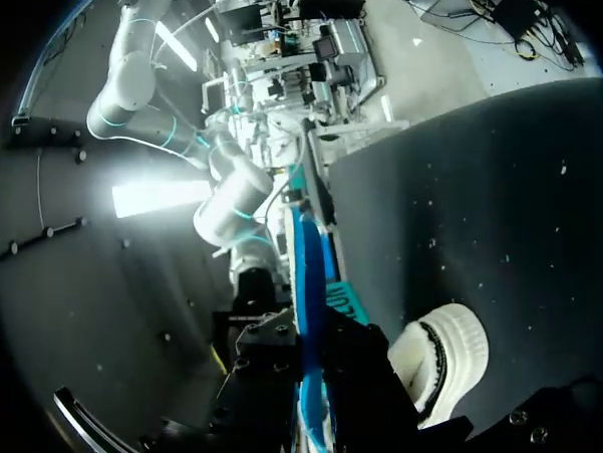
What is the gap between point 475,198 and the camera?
0.10 metres

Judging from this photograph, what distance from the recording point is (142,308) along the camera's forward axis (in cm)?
210.0

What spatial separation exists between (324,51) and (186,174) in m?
3.24

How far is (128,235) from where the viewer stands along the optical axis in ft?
6.85

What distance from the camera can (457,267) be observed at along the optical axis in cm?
13.4

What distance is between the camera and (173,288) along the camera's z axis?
2.81 m

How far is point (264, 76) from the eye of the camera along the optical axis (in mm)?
1674

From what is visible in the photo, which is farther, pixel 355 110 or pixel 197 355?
pixel 197 355

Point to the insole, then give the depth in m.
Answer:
[314, 388], 0.081 m

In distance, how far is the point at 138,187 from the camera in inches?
64.25

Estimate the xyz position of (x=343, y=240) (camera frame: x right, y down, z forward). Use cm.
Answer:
(13.5, 4.5, 67.3)

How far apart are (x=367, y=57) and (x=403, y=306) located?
181.8 centimetres

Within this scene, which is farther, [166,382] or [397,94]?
[166,382]

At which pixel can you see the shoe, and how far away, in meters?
(447, 362), 0.096 meters

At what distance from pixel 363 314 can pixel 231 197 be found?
45.3cm

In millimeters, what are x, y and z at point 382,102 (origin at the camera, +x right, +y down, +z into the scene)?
(661, -1032, 1455)

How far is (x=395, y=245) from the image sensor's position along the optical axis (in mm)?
261

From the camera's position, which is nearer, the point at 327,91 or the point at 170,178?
the point at 327,91

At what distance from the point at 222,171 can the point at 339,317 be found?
38.7cm
